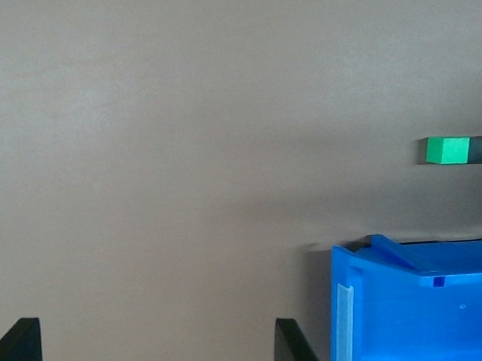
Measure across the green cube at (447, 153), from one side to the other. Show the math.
Real span: about 3.4 cm
Opposite edges: (447, 137), (447, 163)
Span in the image = 163 - 137 = 26 px
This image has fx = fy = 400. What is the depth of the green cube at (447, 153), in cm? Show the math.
Depth = focal length * real span / span in the image = 400 * 3.4 / 26 = 52.3 cm
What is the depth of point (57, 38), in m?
0.54
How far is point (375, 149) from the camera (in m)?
0.56
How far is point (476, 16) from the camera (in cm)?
52.6
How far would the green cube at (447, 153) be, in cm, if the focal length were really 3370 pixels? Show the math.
Depth = focal length * real span / span in the image = 3370 * 3.4 / 26 = 440.7 cm
